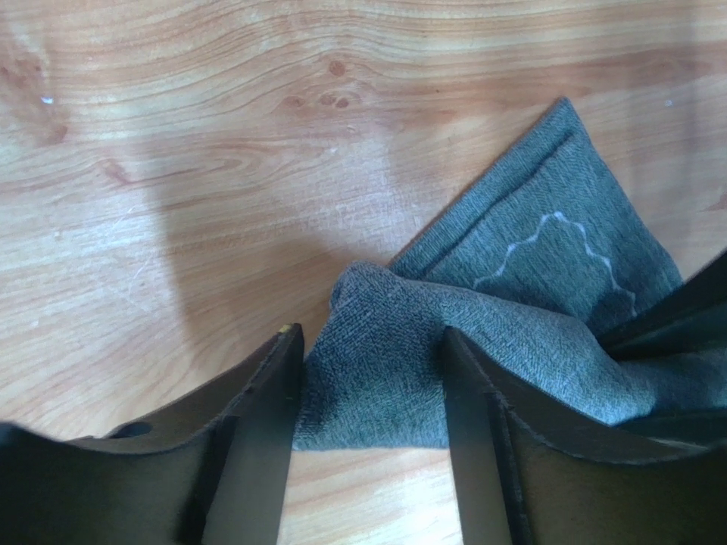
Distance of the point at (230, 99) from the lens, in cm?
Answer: I'd say 15.9 centimeters.
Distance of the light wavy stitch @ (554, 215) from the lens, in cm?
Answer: I'd say 19.5 centimeters.
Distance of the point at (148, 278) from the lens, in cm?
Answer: I'd say 16.3 centimeters.
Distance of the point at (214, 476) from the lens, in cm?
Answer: I'd say 6.7 centimeters.
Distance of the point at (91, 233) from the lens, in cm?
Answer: I'd say 15.5 centimeters.
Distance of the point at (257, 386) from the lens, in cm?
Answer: I'd say 9.6 centimeters.
